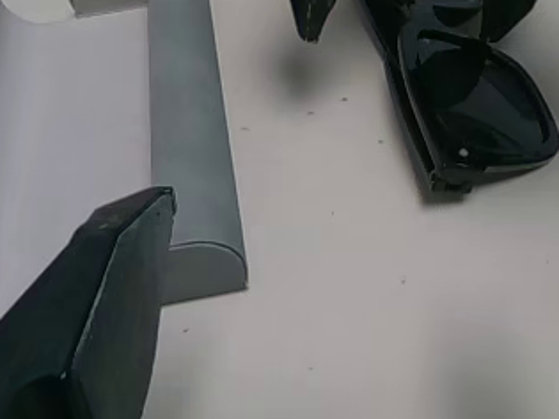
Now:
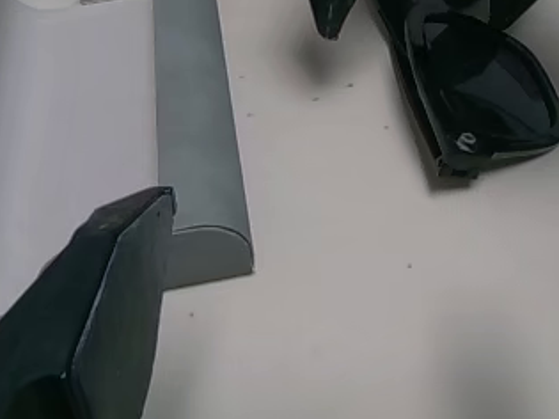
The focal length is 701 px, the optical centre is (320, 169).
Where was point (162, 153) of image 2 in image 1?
[156, 166]
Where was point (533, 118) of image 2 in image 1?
[525, 136]
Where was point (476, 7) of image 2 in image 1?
[469, 25]
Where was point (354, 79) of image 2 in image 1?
[348, 93]
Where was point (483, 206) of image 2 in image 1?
[477, 221]
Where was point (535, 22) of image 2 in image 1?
[527, 39]
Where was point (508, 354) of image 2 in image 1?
[502, 369]
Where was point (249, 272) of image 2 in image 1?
[242, 288]
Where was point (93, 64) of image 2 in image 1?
[87, 78]
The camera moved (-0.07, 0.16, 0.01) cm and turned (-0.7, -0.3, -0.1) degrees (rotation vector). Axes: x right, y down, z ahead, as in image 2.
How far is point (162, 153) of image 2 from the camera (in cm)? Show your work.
In image 1: (156, 166)
Lens distortion: small
Without the rotation = (156, 166) rotated by (0.7, 0.3, 0.1) degrees = (160, 157)
Parallax in y = 157 - 153 = 4 px, too small to triangulate
Depth by eye ~ 19.8 cm
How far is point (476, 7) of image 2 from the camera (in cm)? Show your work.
In image 1: (469, 25)
Lens distortion: small
Without the rotation = (469, 25) rotated by (0.7, 0.3, 0.1) degrees = (473, 16)
Parallax in y = 16 - 7 = 9 px, too small to triangulate
Depth by eye ~ 25.5 cm
